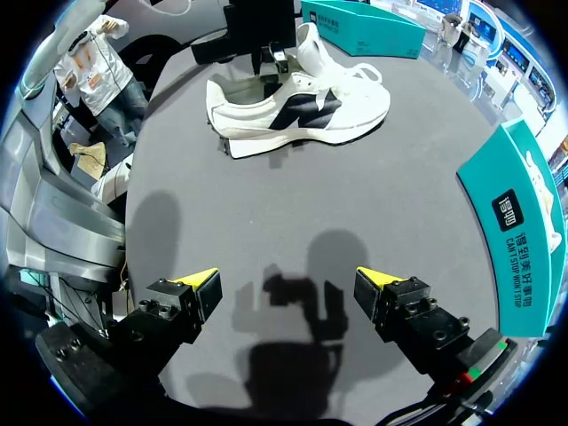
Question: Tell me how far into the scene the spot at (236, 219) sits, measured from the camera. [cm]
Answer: 24.4 centimeters

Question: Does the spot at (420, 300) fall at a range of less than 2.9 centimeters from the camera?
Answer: no

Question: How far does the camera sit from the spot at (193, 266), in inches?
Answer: 8.9 inches

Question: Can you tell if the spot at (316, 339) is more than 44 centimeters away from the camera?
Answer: no

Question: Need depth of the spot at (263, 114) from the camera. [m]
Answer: 0.226 meters

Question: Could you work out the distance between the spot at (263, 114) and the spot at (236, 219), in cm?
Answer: 14.3 centimeters

